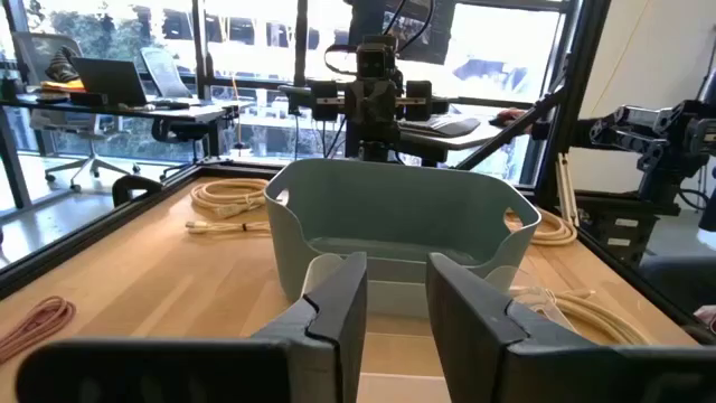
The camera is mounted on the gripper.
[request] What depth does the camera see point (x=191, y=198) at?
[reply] ~63.8 cm
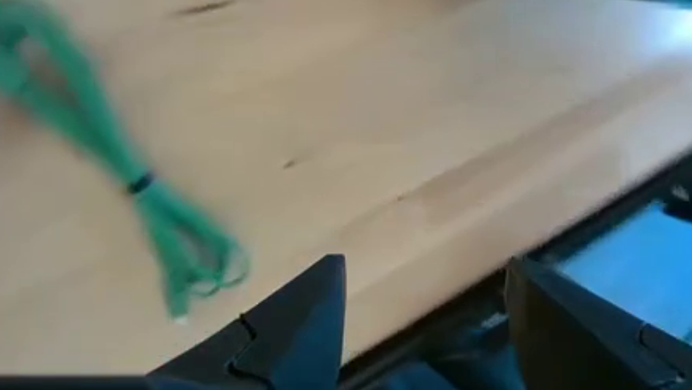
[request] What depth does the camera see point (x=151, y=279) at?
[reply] ~27.5 cm
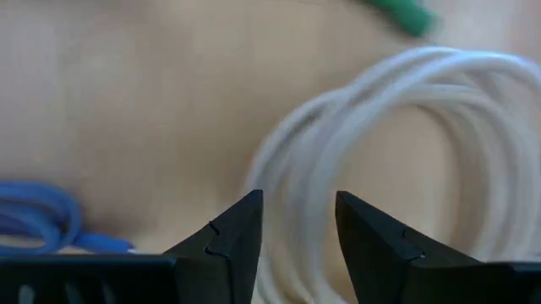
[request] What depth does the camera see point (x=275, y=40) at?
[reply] ~10.8 cm
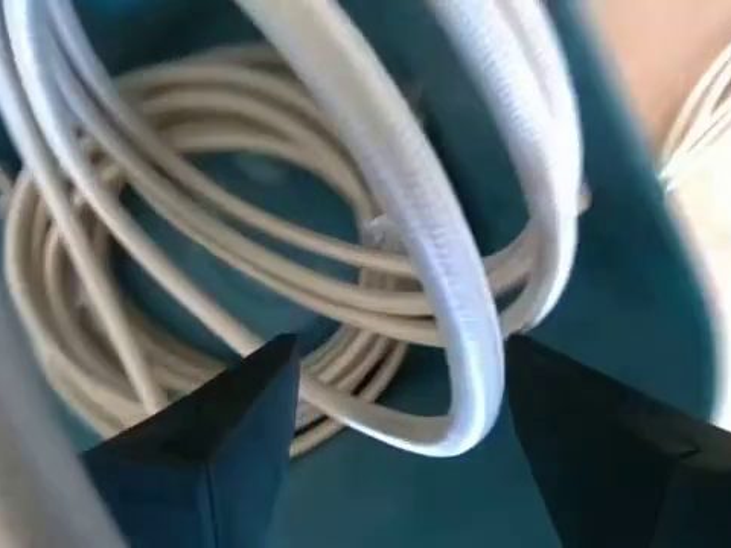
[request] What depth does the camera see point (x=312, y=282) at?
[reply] ~16.9 cm
